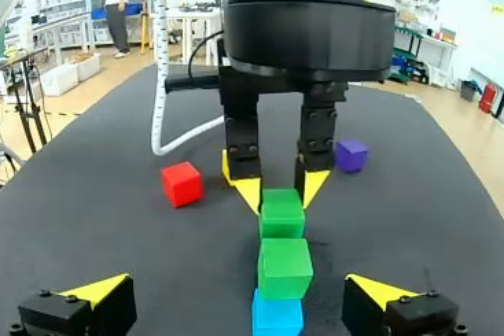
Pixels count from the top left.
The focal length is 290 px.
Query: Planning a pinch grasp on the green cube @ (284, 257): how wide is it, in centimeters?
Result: Just about 3.2 cm.
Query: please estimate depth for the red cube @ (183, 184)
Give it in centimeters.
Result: 27.3 cm.
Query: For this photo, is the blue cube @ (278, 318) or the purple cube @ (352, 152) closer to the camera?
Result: Should be the blue cube.
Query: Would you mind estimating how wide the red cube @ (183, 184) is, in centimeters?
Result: It measures about 3.6 cm.
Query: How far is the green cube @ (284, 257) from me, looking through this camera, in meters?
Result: Depth: 0.174 m.
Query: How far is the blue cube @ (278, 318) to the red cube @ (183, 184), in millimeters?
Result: The distance is about 157 mm.
